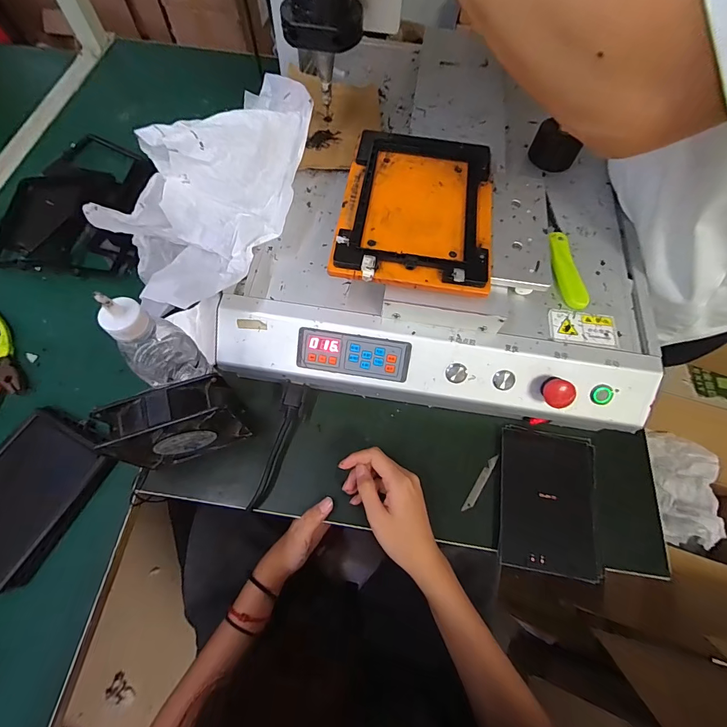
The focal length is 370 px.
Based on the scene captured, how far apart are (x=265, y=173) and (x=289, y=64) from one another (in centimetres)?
21.7

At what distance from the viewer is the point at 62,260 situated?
55.0 centimetres

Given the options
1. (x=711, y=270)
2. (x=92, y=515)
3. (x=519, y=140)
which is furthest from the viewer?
(x=519, y=140)

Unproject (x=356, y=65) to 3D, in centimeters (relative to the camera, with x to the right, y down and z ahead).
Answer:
(-1.1, -44.9, 55.4)

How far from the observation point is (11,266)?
536mm

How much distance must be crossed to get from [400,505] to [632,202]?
41.4cm

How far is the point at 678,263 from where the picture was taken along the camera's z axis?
376 millimetres

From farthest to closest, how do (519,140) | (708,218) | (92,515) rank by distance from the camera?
(519,140), (92,515), (708,218)

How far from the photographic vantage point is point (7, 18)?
5.680 ft

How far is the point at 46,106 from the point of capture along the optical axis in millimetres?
697

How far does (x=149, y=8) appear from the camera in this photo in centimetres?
176.9

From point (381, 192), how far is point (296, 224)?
0.353 feet

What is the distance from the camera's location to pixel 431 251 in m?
0.35

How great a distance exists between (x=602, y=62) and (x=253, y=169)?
33.4 cm

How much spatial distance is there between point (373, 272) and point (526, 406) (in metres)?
0.21

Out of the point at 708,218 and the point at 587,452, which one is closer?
the point at 708,218

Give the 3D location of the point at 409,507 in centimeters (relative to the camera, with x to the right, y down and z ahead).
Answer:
(4.5, 14.2, 36.1)

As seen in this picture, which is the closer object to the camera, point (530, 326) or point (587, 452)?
point (530, 326)

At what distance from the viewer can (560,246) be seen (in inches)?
16.28

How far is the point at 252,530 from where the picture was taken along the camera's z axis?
0.51 meters

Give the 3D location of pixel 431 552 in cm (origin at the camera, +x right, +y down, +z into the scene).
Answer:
(6.6, 18.5, 36.0)

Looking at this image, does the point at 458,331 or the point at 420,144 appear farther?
the point at 420,144

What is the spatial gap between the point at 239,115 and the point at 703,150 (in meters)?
0.44
